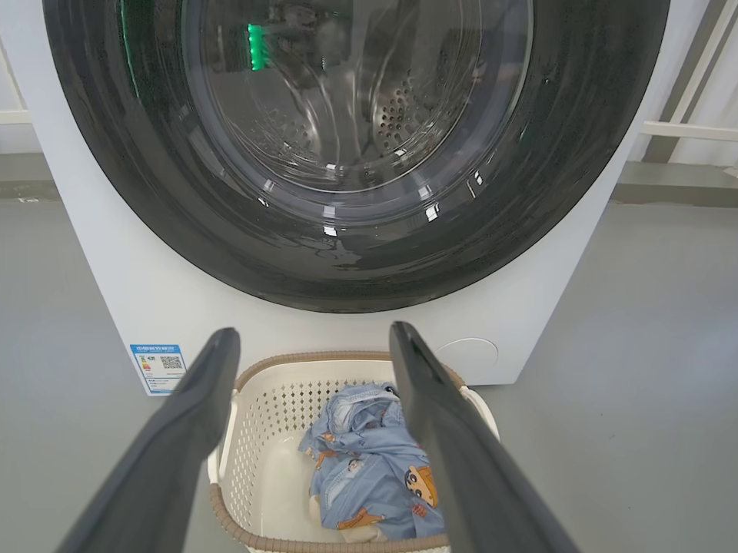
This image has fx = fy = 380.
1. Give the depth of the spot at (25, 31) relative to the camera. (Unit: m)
Roughly 0.25 m.
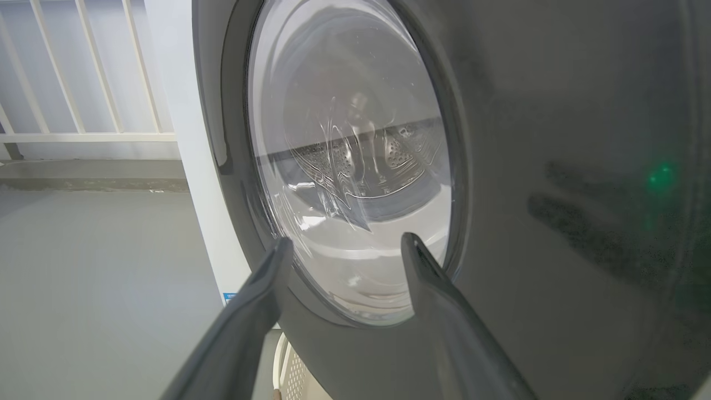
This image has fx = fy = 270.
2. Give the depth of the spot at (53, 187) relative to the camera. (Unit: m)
Roughly 1.12 m.
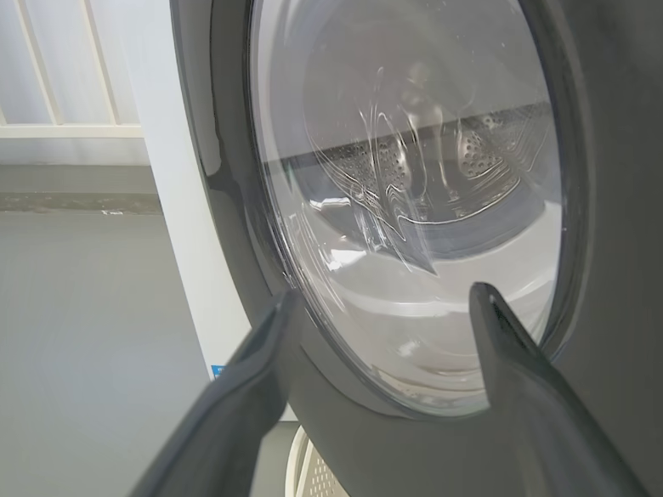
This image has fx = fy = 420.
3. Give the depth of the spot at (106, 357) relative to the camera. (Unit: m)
Roughly 0.80 m.
